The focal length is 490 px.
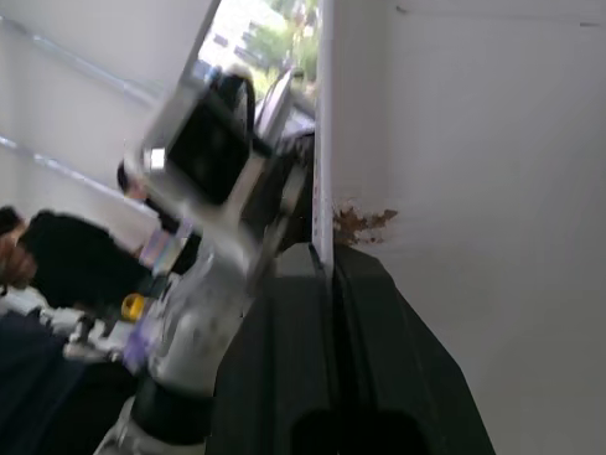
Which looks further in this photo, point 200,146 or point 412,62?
point 200,146

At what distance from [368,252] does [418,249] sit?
0.46 inches

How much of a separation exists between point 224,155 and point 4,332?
978mm

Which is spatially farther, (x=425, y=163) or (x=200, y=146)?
(x=200, y=146)

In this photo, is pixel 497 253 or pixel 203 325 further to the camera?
pixel 203 325

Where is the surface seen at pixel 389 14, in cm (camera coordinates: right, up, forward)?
(2.2, 5.4, 12.3)

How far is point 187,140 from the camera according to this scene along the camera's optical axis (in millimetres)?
203

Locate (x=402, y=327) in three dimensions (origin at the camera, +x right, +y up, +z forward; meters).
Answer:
(0.014, -0.014, 0.070)

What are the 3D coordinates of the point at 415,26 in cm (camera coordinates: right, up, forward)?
(2.9, 5.1, 12.5)

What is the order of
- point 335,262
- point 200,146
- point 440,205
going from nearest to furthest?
1. point 335,262
2. point 440,205
3. point 200,146

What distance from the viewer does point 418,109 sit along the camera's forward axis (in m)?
0.12

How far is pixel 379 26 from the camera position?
0.12m

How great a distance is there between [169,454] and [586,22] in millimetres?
296

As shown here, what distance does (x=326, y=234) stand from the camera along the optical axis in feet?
0.27

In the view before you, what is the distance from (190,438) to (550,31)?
281 mm

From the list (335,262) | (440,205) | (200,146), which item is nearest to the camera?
(335,262)

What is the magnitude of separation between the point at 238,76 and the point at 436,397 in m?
0.21

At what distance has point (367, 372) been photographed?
0.06 m

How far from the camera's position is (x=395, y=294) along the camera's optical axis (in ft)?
0.24

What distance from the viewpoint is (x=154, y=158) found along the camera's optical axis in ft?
0.64

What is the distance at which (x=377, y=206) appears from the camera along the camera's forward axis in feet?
0.37

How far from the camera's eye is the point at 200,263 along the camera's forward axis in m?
0.29

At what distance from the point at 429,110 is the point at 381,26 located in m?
0.02
